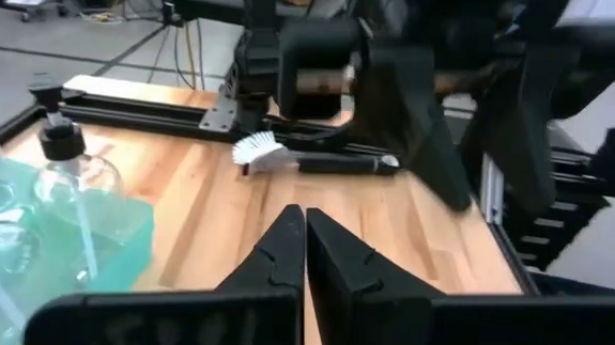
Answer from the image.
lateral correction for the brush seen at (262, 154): left
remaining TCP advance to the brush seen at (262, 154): 384 millimeters
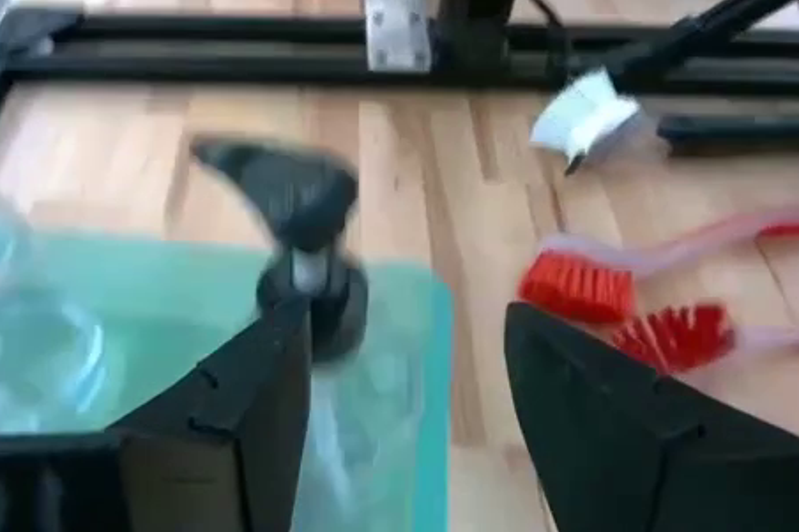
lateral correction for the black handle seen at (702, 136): right
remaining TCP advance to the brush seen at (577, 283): 197 millimeters
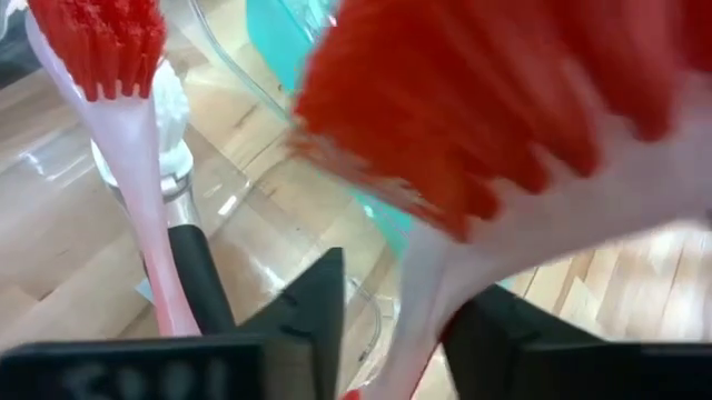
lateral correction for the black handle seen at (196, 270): left
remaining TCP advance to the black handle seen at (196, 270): 50 millimeters
